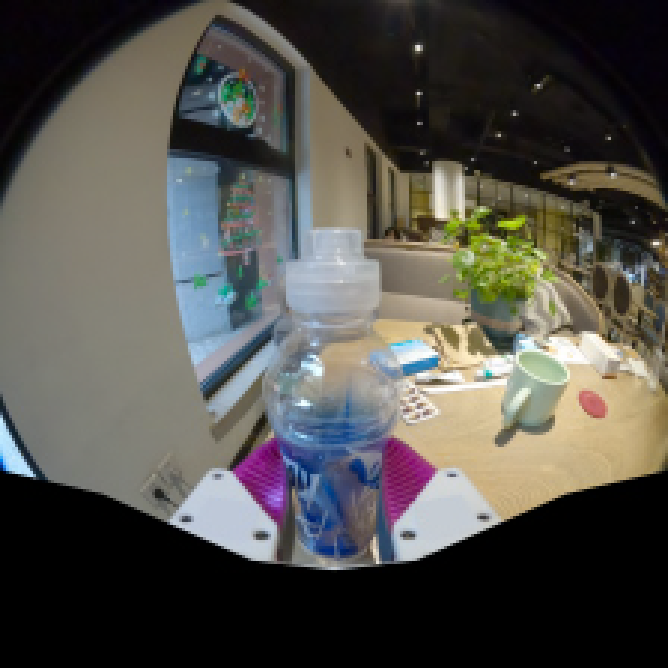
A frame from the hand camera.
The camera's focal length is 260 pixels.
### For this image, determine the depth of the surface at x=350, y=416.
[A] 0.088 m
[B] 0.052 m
[A] 0.088 m

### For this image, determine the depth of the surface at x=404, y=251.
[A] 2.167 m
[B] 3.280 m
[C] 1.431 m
[C] 1.431 m

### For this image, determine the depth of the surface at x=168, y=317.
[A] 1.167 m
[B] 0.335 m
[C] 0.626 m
[C] 0.626 m

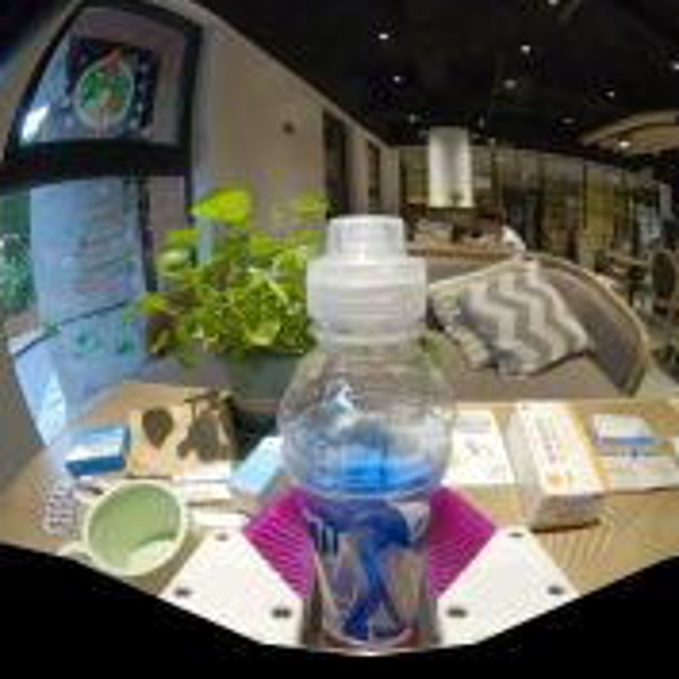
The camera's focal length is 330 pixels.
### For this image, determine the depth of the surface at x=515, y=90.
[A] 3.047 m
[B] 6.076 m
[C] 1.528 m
[A] 3.047 m

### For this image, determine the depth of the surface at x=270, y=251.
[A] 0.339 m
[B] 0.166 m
[A] 0.339 m

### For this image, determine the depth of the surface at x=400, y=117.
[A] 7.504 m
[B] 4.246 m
[B] 4.246 m

